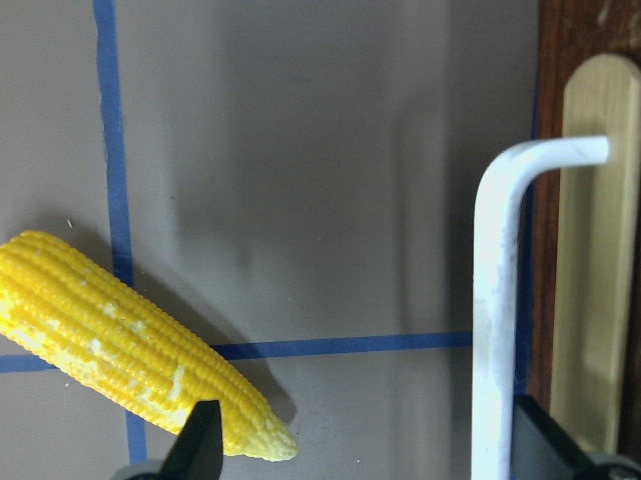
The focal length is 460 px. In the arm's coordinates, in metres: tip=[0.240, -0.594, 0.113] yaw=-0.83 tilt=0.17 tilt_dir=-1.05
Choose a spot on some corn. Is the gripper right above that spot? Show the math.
Corn: at (67, 310)
Where the gripper would land: (313, 309)
Offset right in the picture ≈ -0.116 m
Offset up in the picture ≈ 0.022 m
Picture right, in the arm's axes = (cos(yaw), sin(yaw)) = (cos(-0.83), sin(-0.83)) = (0.675, -0.738)
Picture up, in the arm's axes = (-sin(yaw), cos(yaw)) = (0.738, 0.675)
Move = offset right × picture right + offset up × picture up = -0.116 × (0.675, -0.738) + 0.022 × (0.738, 0.675) = (-0.062, 0.100) m
Goal = tip + move = (0.240, -0.594) + (-0.062, 0.100) = (0.178, -0.494) m
Distance to move = √((-0.062)² + 0.100²) = 0.118 m
Lined up (within 0.02 m)? 0.118 ≥ 0.02, so no
